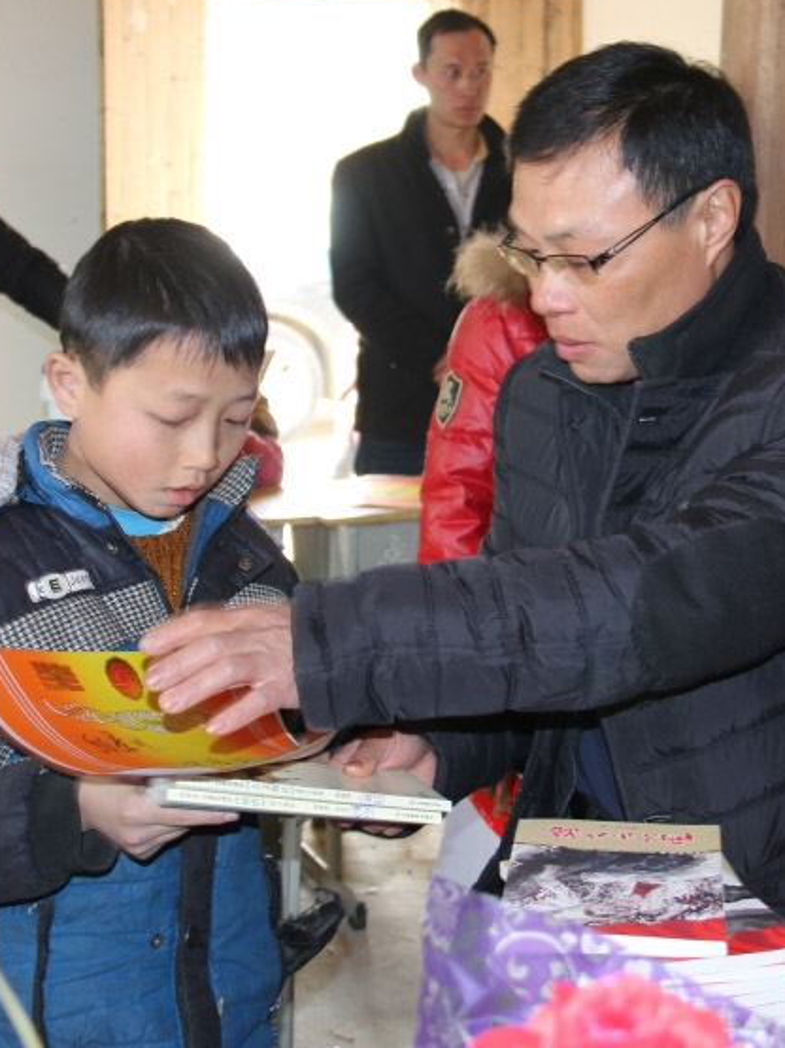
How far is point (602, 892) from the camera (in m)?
1.027
